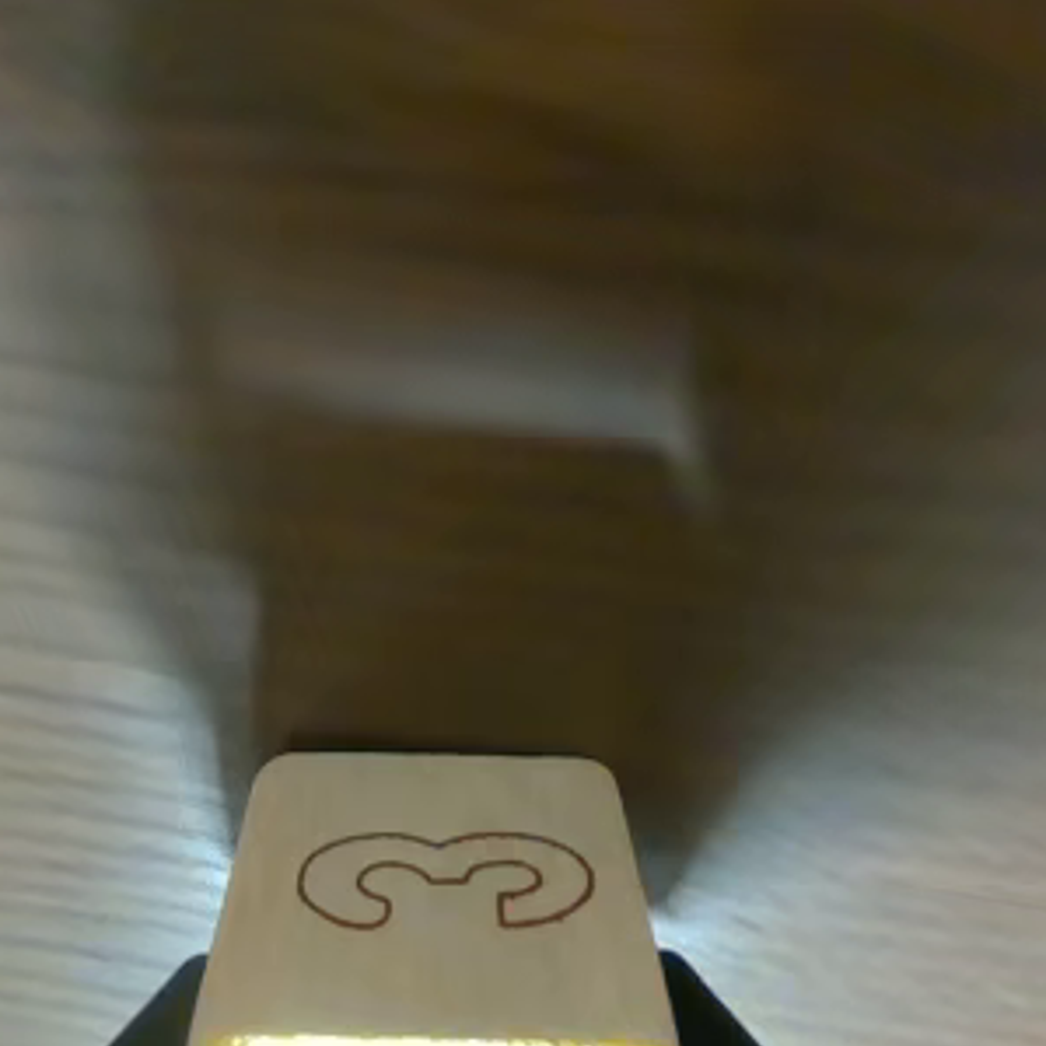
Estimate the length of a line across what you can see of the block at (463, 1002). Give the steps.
Physical size: about 2.9 cm
Opposite edges: (201, 1002), (666, 1002)
Size in pixels = 666 - 201 = 465 px
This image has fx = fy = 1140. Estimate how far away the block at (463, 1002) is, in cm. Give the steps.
Distance from the camera = focal length * physical size / size in pixels = 1140 * 2.9 / 465 = 7.1 cm
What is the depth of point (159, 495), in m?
0.08
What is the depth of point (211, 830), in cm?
10.1
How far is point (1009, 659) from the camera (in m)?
0.08
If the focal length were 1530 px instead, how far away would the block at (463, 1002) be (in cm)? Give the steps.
Distance from the camera = focal length * physical size / size in pixels = 1530 * 2.9 / 465 = 9.5 cm
